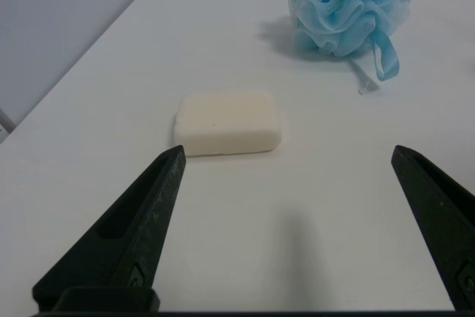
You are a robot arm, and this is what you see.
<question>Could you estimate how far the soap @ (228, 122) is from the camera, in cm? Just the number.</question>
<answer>22.5</answer>
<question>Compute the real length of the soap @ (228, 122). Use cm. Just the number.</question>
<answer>8.5</answer>
